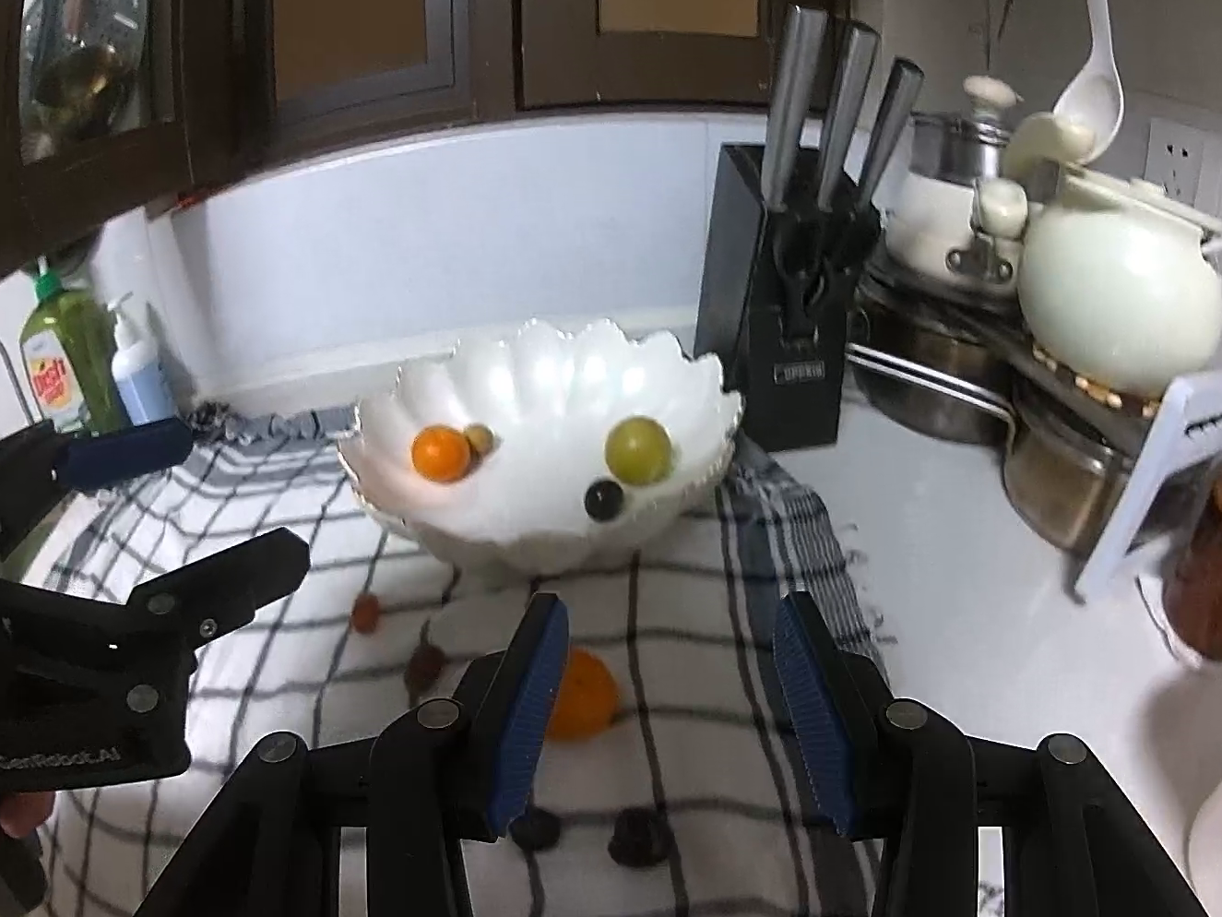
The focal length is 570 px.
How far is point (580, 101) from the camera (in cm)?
47.6
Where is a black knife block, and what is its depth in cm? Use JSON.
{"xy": [771, 316], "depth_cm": 39.4}
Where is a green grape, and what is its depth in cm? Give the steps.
Location: (638, 450)
Opposite edges: (607, 468), (669, 437)
Size in pixels = √((669 - 607)² + (468 - 437)²) = 69 px
Actual size ≈ 4.7 cm
Distance from the camera = focal length × actual size / size in pixels = 570 × 4.7 / 69 = 38.8 cm
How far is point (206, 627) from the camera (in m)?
0.090
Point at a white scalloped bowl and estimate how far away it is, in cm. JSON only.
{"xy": [563, 372], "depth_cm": 48.4}
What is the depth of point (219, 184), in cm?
38.5
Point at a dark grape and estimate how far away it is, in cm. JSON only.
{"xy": [604, 501], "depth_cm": 35.7}
